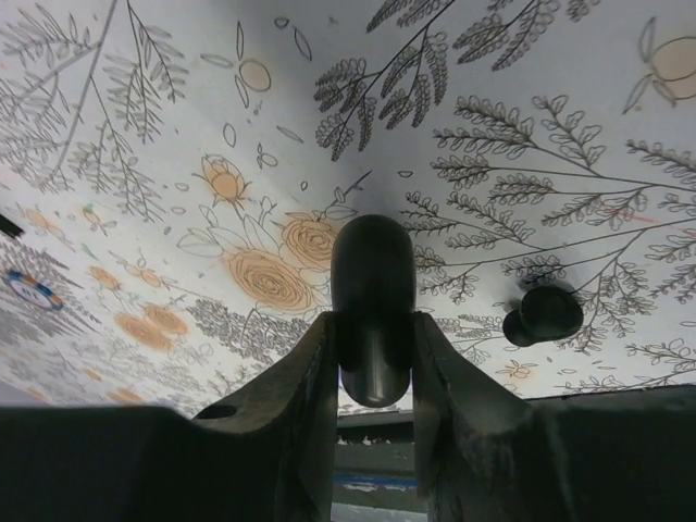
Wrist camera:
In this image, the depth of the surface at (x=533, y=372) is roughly 18.5 centimeters.
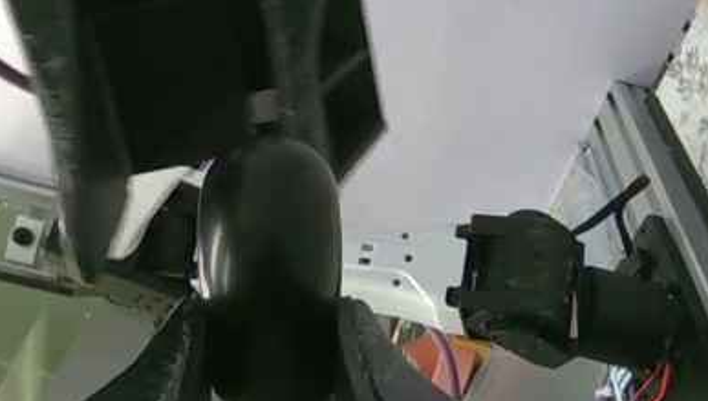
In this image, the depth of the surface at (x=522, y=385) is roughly 82.2 centimeters.
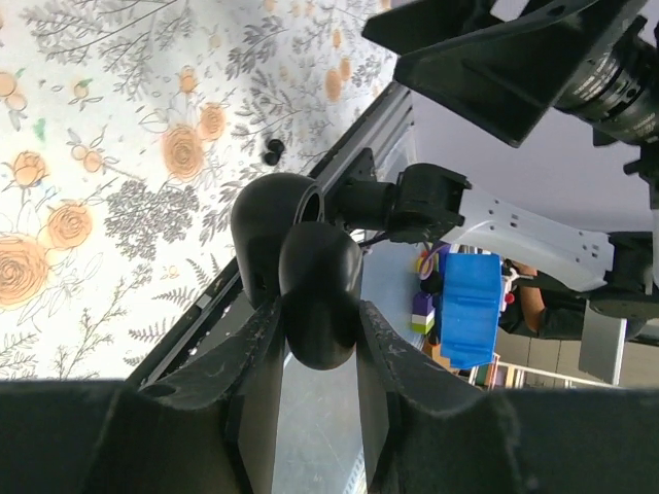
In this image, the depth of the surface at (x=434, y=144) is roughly 83.4 centimeters.
